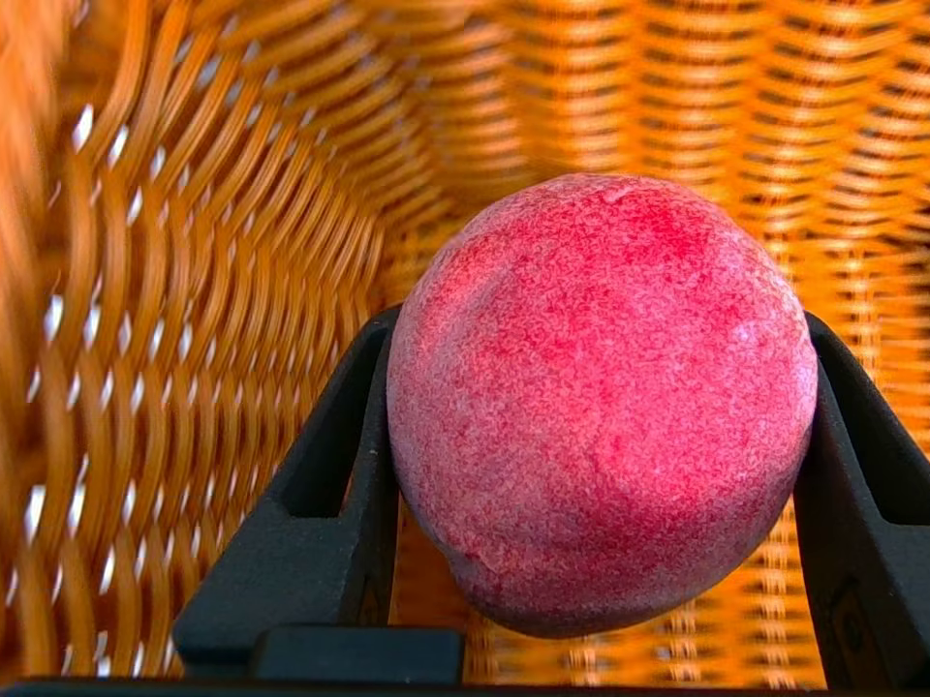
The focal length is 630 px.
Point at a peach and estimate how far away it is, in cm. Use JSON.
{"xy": [605, 369], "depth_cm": 8.6}
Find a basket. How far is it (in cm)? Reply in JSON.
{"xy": [227, 161], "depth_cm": 11.1}
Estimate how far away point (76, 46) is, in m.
0.085
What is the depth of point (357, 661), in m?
0.064
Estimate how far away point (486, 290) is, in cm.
9.1
